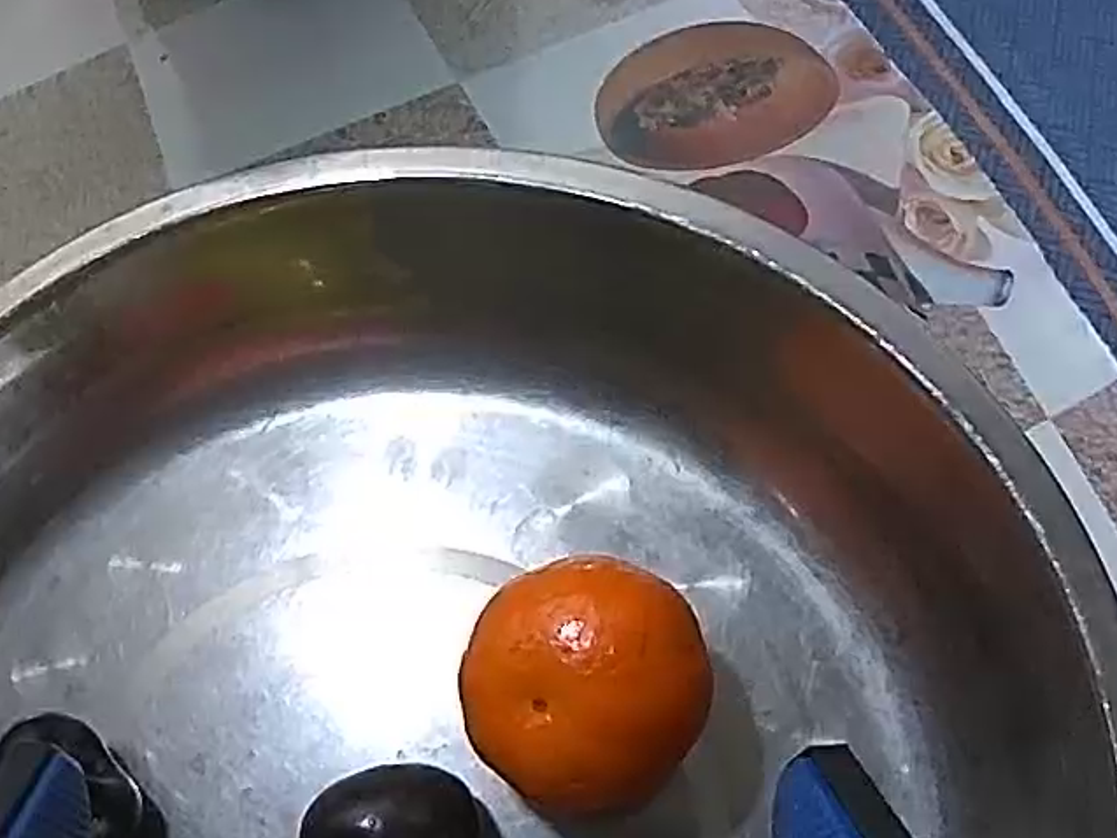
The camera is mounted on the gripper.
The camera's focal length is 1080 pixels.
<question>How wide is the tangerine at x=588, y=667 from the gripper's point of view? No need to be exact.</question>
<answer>For the tangerine at x=588, y=667, the width is 3 cm.</answer>
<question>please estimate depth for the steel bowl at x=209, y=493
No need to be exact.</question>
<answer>Judging by eye, the steel bowl at x=209, y=493 is 19 cm from the camera.</answer>
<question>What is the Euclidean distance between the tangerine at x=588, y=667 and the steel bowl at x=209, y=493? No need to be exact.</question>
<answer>distance from the tangerine at x=588, y=667 to the steel bowl at x=209, y=493 is roughly 9 cm</answer>
